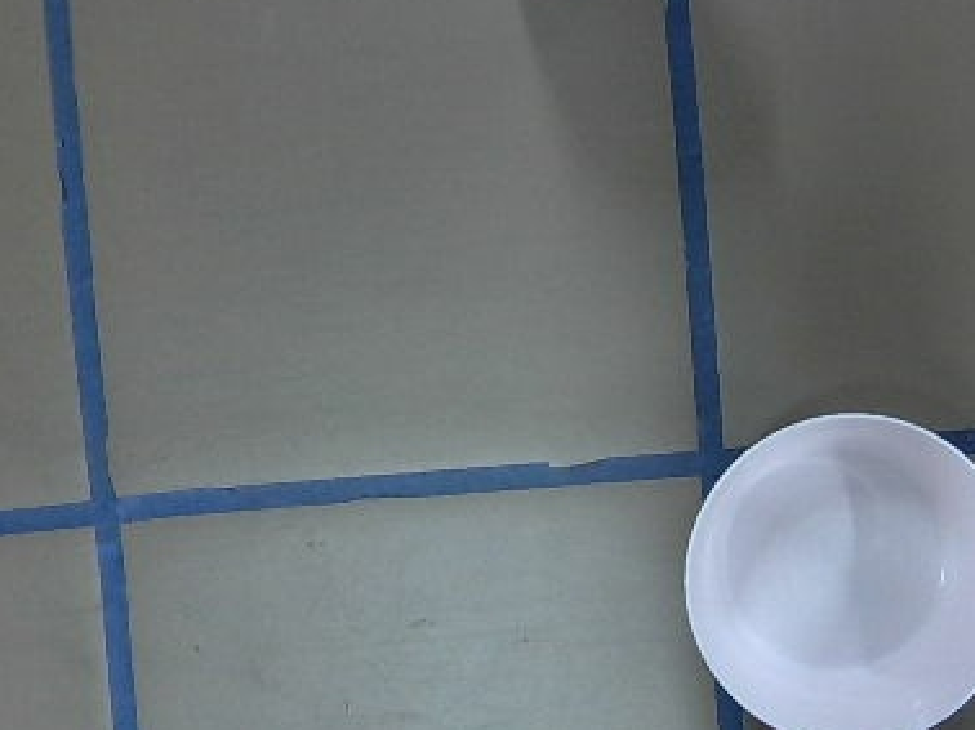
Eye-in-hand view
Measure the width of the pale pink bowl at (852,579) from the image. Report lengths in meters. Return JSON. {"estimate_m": 0.122}
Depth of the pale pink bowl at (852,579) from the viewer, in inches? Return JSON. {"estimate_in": 18.7}
